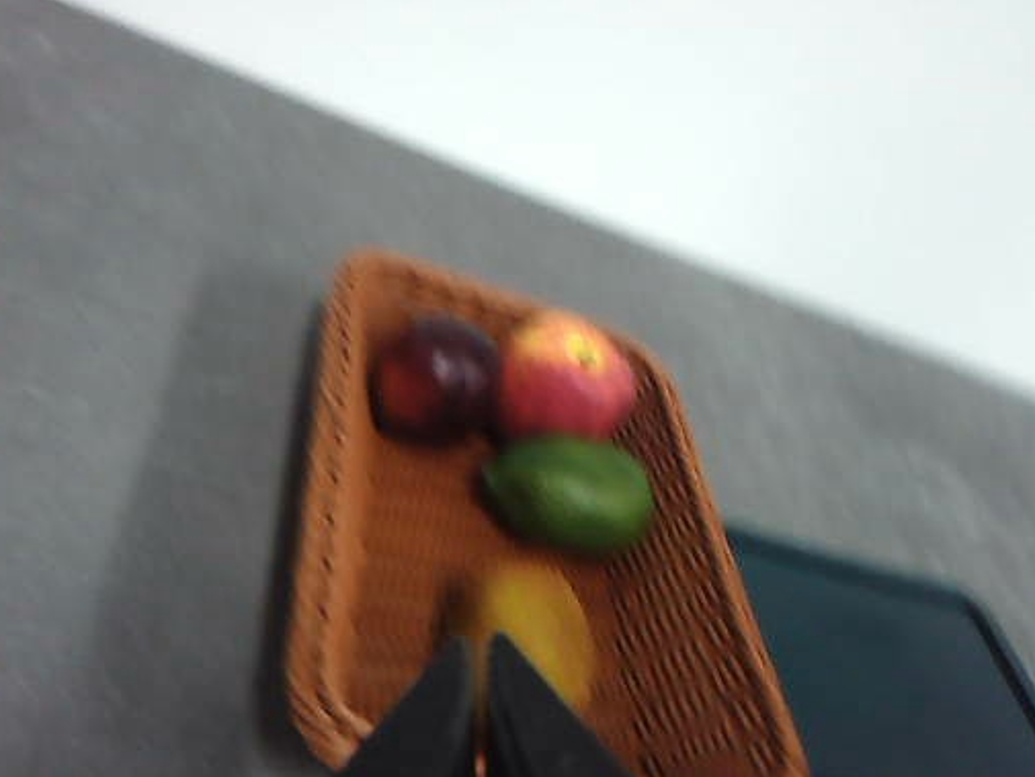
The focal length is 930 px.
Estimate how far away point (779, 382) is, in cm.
72.4
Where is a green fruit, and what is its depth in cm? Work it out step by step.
Position in the image: (568, 491)
Endpoints: (481, 475), (652, 509)
Span in pixels = √((652 − 481)² + (509 − 475)²) = 174 px
Physical span ≈ 8.1 cm
Distance = focal length × physical span ÷ span in pixels = 930 × 8.1 ÷ 174 = 43.3 cm
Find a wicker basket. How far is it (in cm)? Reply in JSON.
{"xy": [691, 710], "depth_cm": 38.2}
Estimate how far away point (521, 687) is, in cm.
10.5
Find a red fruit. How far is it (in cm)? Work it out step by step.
Position in the image: (435, 376)
Endpoints: (436, 316), (436, 439)
Span in pixels = 439 − 316 = 123 px
Physical span ≈ 5.8 cm
Distance = focal length × physical span ÷ span in pixels = 930 × 5.8 ÷ 123 = 43.9 cm
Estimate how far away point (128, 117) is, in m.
0.582
